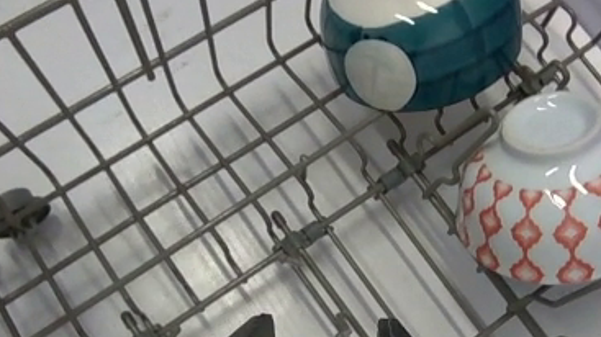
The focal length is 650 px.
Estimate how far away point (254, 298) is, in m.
0.403
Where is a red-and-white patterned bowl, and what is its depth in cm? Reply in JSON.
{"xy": [562, 206], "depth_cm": 30.7}
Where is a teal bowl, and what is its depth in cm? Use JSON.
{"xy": [423, 18], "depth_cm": 31.7}
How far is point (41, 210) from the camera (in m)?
0.386
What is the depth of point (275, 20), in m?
0.454
